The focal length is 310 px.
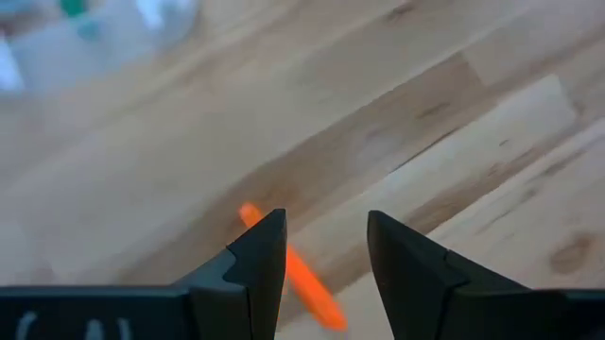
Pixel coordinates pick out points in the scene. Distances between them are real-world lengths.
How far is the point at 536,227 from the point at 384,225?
0.171 metres

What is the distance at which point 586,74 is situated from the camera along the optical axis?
0.211 m

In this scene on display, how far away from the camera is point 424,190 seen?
7.62 inches

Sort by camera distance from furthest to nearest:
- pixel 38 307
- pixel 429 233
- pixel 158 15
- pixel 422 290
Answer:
pixel 429 233 > pixel 158 15 > pixel 422 290 > pixel 38 307

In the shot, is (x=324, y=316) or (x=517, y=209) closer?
(x=324, y=316)

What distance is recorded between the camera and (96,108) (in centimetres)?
17.3

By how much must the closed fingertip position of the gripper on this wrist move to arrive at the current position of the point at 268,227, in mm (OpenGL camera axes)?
(-20, 4, 21)

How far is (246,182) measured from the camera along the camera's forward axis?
181mm

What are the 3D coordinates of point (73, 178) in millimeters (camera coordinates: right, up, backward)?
(-130, -3, -170)

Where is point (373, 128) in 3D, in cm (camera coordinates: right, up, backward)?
(4.3, 2.8, -19.1)

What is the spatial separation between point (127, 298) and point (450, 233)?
0.197 m

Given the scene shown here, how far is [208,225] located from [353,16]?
157 mm

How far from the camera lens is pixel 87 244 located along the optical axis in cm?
16.9

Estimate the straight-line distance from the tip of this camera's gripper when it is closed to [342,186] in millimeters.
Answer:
80

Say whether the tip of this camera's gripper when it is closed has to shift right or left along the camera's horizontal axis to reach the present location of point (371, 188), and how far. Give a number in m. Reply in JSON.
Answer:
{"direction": "right", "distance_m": 0.031}

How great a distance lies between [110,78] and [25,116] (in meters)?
0.049

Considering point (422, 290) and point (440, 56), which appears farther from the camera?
point (440, 56)

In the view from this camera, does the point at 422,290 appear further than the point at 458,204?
No

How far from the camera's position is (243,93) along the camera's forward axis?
183 millimetres

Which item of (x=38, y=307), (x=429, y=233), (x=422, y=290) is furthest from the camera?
(x=429, y=233)

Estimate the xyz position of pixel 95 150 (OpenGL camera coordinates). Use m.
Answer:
(-0.118, 0.013, -0.172)

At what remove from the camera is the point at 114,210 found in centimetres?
17.2

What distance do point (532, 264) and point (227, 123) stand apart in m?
0.217

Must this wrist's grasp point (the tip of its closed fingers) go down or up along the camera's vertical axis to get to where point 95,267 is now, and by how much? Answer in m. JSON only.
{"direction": "down", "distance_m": 0.034}

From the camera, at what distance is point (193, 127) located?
17.9cm

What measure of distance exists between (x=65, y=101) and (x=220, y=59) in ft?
0.295

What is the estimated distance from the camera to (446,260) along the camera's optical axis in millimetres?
70
